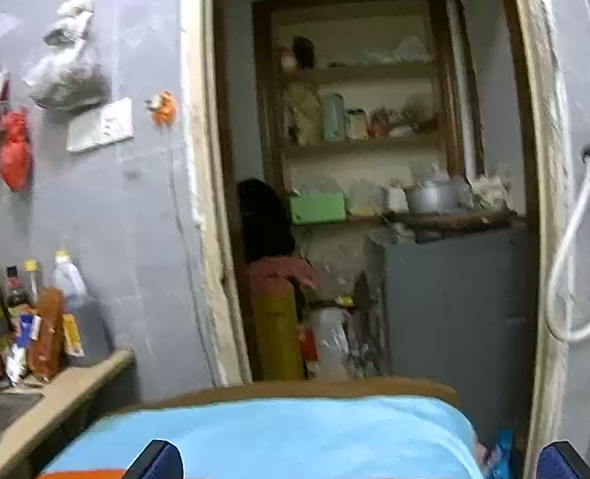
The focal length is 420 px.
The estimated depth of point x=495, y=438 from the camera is forty-five inches.
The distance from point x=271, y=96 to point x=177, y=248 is fifty-four inches.
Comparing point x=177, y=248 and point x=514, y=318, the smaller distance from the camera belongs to point x=177, y=248.
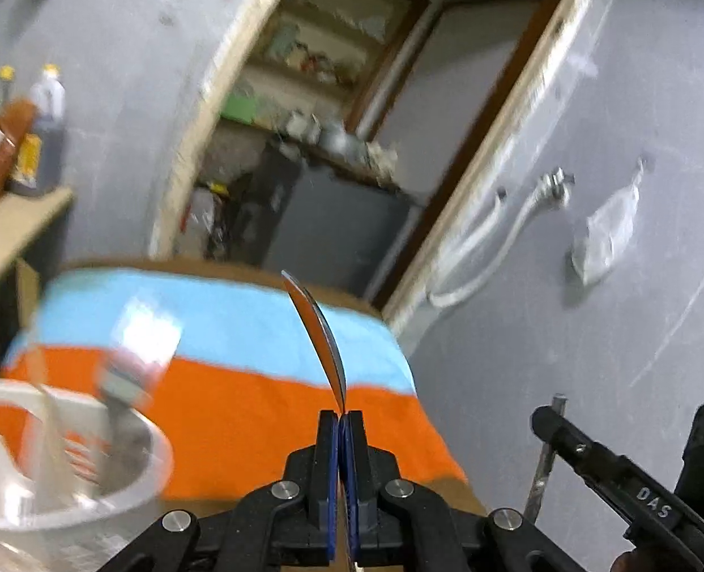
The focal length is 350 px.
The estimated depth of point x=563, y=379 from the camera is twenty-seven inches.
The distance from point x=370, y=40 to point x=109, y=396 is eighty-five inches.
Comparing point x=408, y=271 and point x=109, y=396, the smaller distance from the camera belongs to point x=109, y=396.
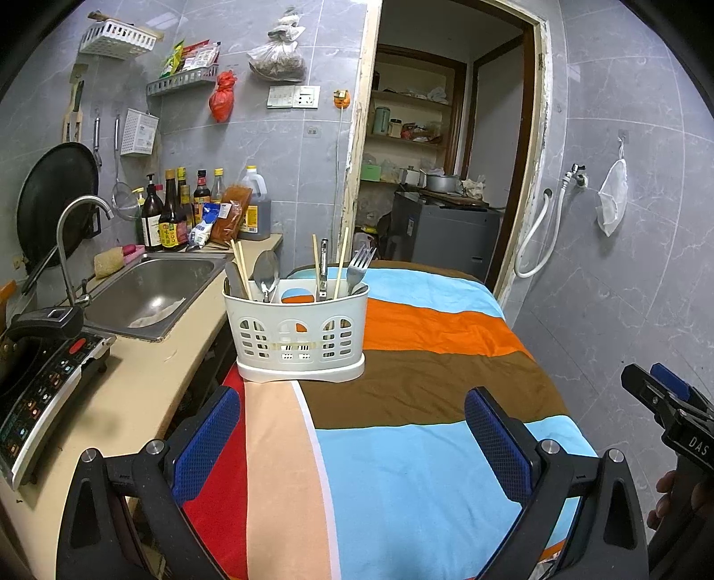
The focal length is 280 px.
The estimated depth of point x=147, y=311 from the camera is twenty-six inches.
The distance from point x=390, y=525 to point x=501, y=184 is sixty-five inches.
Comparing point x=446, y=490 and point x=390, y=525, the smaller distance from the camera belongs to point x=390, y=525.
